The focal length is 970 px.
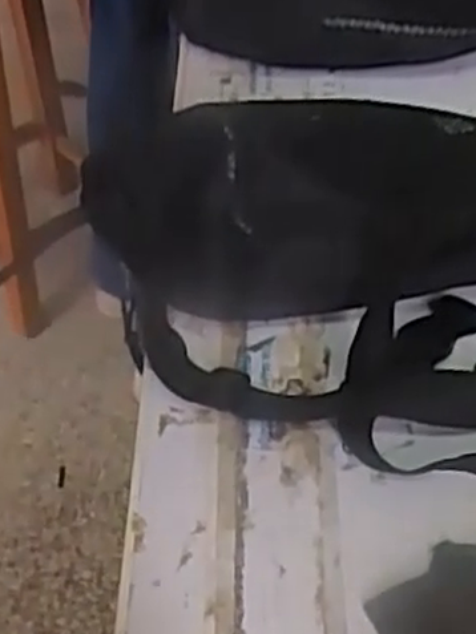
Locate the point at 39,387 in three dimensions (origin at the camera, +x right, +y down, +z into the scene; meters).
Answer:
(-0.321, 0.115, 1.555)

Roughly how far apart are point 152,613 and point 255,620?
0.045 metres

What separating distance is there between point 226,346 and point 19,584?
0.890 meters

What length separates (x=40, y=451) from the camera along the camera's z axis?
143.8 cm

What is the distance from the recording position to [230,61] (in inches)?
27.64

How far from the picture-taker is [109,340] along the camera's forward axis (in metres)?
1.542

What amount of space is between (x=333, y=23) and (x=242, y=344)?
30.7cm

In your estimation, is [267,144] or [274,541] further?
[267,144]

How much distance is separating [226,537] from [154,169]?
186mm

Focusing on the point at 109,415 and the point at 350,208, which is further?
the point at 109,415

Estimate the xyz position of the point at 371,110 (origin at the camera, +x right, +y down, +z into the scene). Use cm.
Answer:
(7.1, -10.8, 53.4)

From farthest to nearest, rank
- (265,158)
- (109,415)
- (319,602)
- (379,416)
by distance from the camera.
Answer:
(109,415) → (265,158) → (379,416) → (319,602)

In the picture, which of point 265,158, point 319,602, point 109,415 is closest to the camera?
point 319,602

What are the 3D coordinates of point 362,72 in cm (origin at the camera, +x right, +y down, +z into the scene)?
(8.4, -16.5, 69.0)

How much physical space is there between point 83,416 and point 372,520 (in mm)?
1089

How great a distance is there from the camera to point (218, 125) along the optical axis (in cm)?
50.5

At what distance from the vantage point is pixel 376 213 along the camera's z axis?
47.2 centimetres

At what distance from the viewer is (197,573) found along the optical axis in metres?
0.416

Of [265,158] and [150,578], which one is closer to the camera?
[150,578]

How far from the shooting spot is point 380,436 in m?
0.463

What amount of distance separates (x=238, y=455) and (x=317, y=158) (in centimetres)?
15.0

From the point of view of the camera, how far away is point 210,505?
1.440ft

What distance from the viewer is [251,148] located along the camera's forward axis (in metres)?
0.495
